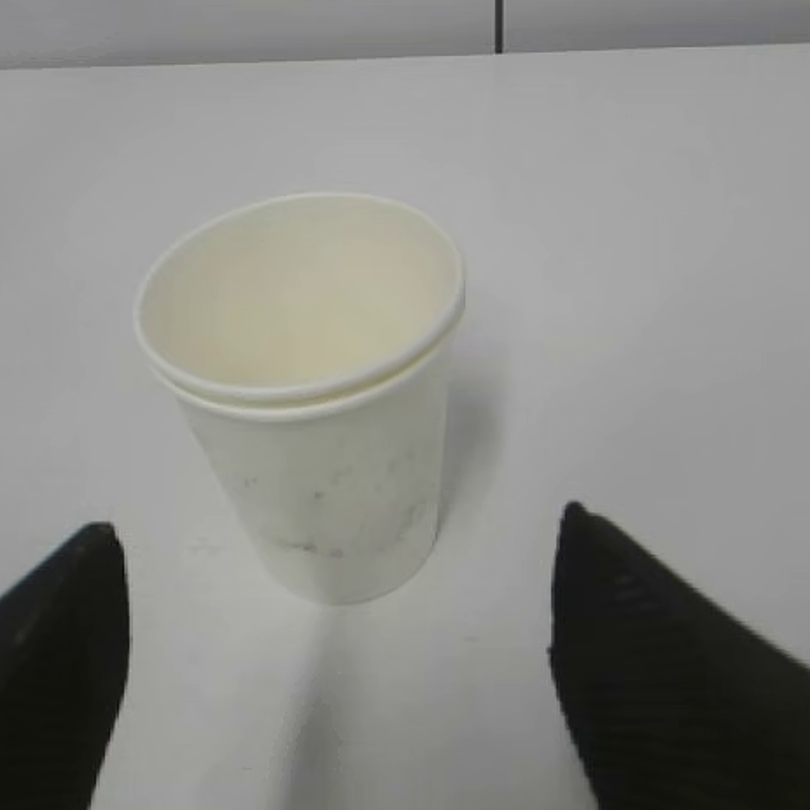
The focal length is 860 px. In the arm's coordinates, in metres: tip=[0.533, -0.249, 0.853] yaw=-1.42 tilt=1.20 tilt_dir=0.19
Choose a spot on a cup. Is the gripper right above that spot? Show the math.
Cup: at (308, 405)
Spot straight below the gripper: (378, 794)
Offset right in the picture ≈ -0.006 m
Offset up in the picture ≈ 0.045 m
Picture right, in the arm's axes = (cos(yaw), sin(yaw)) = (cos(-1.42), sin(-1.42)) = (0.150, -0.989)
Picture up, in the arm's axes = (-sin(yaw), cos(yaw)) = (0.989, 0.150)
Move = offset right × picture right + offset up × picture up = -0.006 × (0.150, -0.989) + 0.045 × (0.989, 0.150) = (0.044, 0.013) m
Target = tip + move = (0.533, -0.249) + (0.044, 0.013) = (0.577, -0.236) m
Distance to move = √(0.044² + 0.013²) = 0.046 m
Lined up (within 0.02 m)? 0.046 ≥ 0.02, so no
